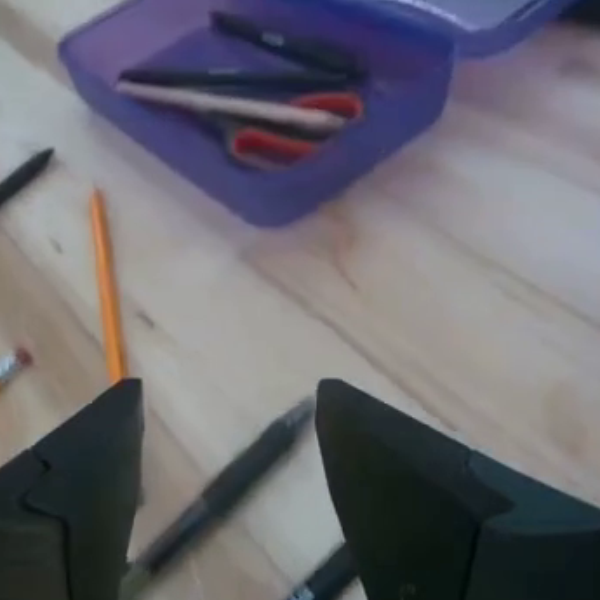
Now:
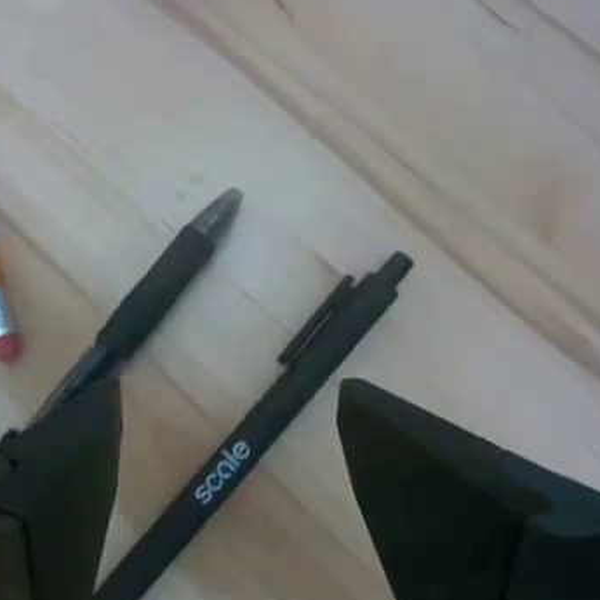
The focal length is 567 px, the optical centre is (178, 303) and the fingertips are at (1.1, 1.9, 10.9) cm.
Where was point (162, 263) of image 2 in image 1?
[255, 447]
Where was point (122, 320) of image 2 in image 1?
[221, 483]
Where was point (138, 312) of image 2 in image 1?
[235, 478]
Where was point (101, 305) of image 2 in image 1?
[207, 473]
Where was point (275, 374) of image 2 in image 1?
[338, 544]
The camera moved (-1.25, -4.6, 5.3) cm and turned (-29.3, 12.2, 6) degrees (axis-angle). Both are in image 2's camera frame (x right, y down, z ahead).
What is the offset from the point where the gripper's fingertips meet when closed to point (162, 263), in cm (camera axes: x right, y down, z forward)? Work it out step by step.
Match in image 1: (255, 447)
Lens distortion: small
Without the rotation = (255, 447) rotated by (29.3, -12.2, -6) degrees = (130, 148)
Shift in y = 148 − 263 = -115 px
Pixels from centre = 148 − 303 = -155 px
Depth = (focal length × move down − pixels from centre × move ahead) ÷ shift = (567 × (-4.6) − (-155) × 5.3) ÷ (-115) = (-2608.2 − (-821.5)) ÷ (-115) = -1786.7 ÷ (-115) = 15.5 cm
Right of the camera = (x − centre x) × depth ÷ focal length = (162 − 178) × 15.5 ÷ 567 = -0.4 cm
Down from the camera = (y − centre y) × depth ÷ focal length = (263 − 303) × 15.5 ÷ 567 = -1.1 cm
Offset = (right, down, depth) − fingertips = (-0.4, -1.1, 15.5) − (1.1, 1.9, 10.9) = (-1.5, -3.0, 4.6) cm
Is that point where the fingertips would close? no
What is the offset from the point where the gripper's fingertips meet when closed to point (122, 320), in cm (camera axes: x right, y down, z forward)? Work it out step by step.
Match in image 1: (221, 483)
Lens distortion: small
Without the rotation = (221, 483) rotated by (29.3, -12.2, -6) degrees = (101, 186)
Shift in y = 186 − 320 = -134 px
Pixels from centre = 186 − 303 = -117 px
Depth = (focal length × move down − pixels from centre × move ahead) ÷ shift = (567 × (-4.6) − (-117) × 5.3) ÷ (-134) = (-2608.2 − (-620.1)) ÷ (-134) = -1988.1 ÷ (-134) = 14.8 cm
Right of the camera = (x − centre x) × depth ÷ focal length = (122 − 178) × 14.8 ÷ 567 = -1.5 cm
Down from the camera = (y − centre y) × depth ÷ focal length = (320 − 303) × 14.8 ÷ 567 = 0.4 cm
Offset = (right, down, depth) − fingertips = (-1.5, 0.4, 14.8) − (1.1, 1.9, 10.9) = (-2.6, -1.5, 3.9) cm
Is that point where the fingertips would close? no
